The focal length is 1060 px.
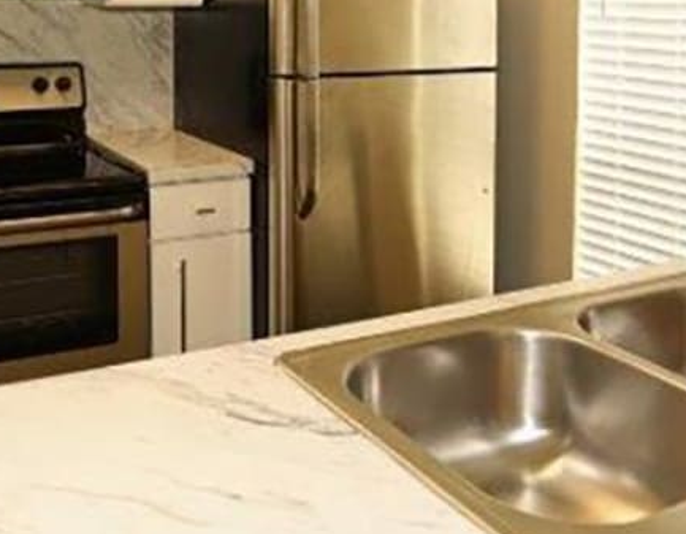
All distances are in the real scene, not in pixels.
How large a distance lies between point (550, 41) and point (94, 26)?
4.86 ft

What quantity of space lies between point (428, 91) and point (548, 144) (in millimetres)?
595

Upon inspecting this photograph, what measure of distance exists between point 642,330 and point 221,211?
1502mm

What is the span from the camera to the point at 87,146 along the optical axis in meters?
3.25

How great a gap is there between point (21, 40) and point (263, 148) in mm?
959

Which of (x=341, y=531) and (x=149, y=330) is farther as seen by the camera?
(x=149, y=330)

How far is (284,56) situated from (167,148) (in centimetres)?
60

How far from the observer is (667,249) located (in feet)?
10.2

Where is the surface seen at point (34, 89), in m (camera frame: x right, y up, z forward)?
(-0.96, 0.55, 3.23)

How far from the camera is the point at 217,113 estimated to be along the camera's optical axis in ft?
10.5

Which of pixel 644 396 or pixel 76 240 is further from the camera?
pixel 76 240

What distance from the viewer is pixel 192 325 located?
2.97 m

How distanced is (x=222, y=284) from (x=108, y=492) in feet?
6.51

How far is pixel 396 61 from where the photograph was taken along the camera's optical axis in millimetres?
2951

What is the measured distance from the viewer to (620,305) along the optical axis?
5.52 ft

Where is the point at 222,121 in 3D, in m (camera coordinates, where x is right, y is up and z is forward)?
(-0.36, 0.44, 3.18)

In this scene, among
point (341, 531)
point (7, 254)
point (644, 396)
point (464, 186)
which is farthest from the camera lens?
point (464, 186)

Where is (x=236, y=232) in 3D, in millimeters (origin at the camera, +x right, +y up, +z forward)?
(-300, 100, 2992)

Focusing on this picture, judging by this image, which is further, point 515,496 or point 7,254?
point 7,254

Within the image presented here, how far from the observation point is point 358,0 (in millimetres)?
2846

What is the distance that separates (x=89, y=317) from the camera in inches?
110

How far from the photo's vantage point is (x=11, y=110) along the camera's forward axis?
3.19 metres

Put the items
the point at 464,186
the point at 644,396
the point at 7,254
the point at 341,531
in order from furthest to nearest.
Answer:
the point at 464,186, the point at 7,254, the point at 644,396, the point at 341,531
